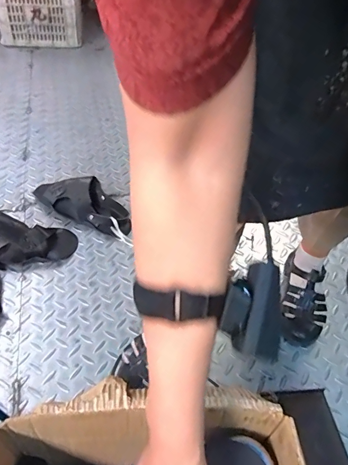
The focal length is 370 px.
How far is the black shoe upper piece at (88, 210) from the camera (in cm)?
91.5
